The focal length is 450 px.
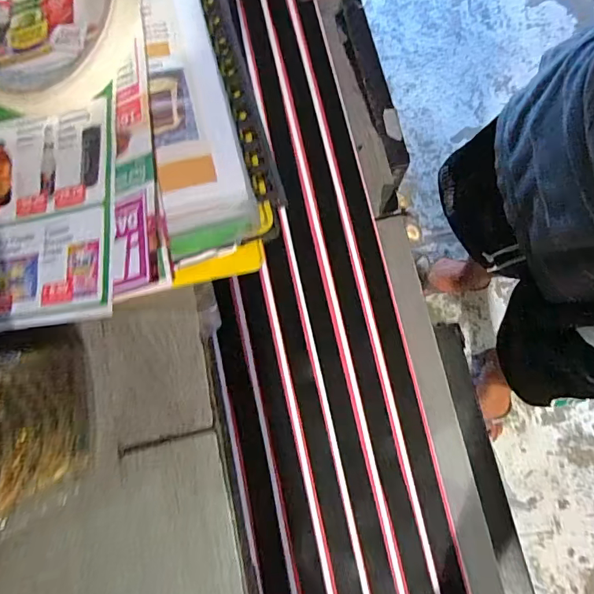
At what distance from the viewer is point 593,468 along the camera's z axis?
4.008 ft

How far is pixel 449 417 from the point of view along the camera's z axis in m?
0.49

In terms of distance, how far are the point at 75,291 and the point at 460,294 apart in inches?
47.40

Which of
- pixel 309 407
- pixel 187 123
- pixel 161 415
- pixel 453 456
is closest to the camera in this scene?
pixel 187 123

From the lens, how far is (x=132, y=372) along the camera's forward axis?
23.8 centimetres

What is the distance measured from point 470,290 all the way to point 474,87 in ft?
2.08

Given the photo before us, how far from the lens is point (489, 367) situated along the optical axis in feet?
3.95

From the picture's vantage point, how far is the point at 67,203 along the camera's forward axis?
7.85 inches

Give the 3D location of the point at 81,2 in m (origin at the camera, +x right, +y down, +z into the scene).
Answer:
(-0.101, -0.139, 0.199)

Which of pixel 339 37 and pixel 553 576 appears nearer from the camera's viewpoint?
pixel 339 37

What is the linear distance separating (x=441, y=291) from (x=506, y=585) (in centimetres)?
83.8

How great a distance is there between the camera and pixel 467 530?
50.9 centimetres

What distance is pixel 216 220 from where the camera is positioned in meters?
0.19

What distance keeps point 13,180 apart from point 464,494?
504 mm

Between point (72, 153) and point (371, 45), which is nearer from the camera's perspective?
point (72, 153)

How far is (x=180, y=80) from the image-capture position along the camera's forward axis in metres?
0.19

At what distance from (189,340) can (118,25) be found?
149 millimetres

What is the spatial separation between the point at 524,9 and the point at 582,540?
155.6cm

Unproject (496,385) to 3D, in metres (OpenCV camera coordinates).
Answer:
(0.524, 0.222, 1.173)

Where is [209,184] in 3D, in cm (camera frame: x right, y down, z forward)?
(-3.7, -4.9, 19.0)

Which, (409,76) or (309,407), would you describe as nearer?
(309,407)

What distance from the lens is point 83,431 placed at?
234 millimetres

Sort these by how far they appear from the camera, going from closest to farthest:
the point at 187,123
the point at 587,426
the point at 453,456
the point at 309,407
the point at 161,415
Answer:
the point at 187,123 → the point at 161,415 → the point at 453,456 → the point at 309,407 → the point at 587,426
